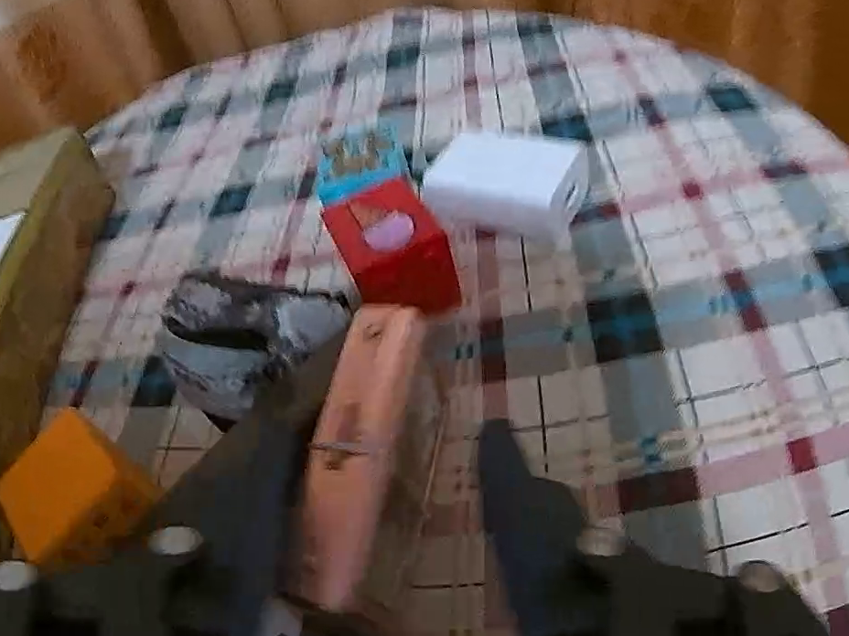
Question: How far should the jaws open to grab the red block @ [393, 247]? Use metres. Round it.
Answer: 0.03 m

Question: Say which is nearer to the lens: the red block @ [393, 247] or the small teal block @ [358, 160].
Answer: the red block

